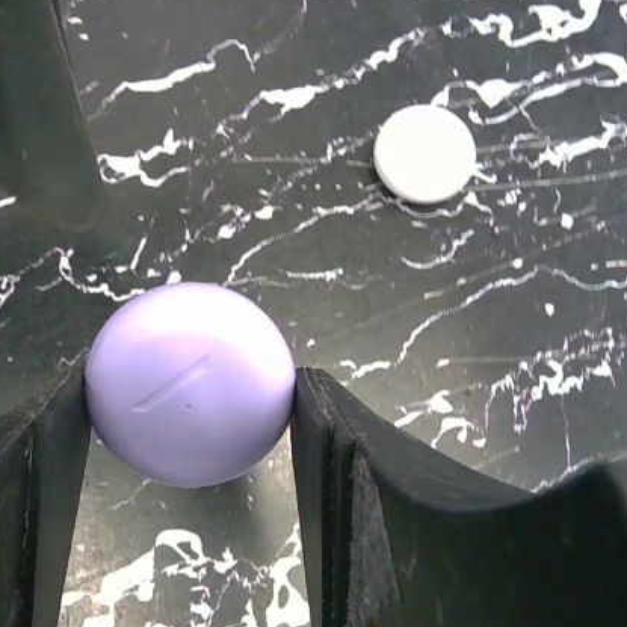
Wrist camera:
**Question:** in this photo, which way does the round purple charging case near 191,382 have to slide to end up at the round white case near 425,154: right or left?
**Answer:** Right

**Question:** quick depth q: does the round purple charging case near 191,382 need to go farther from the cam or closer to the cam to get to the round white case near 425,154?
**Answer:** Farther

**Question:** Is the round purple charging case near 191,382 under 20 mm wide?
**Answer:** No

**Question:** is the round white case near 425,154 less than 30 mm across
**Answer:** No

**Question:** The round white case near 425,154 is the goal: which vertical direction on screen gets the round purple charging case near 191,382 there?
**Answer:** Up

